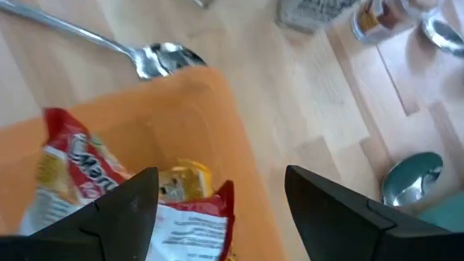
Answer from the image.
Suppose a robot must pull the long spoon at <150, 57>, not push it, so it ends up further off-centre in the image. Which side of the long spoon at <150, 57> should the gripper hold, right or left? Answer in JSON.
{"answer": "left"}
Sliding the long spoon at <150, 57> straight sideways out of the frame, which way is the shorter trip, left or right? Answer in JSON.
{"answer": "left"}
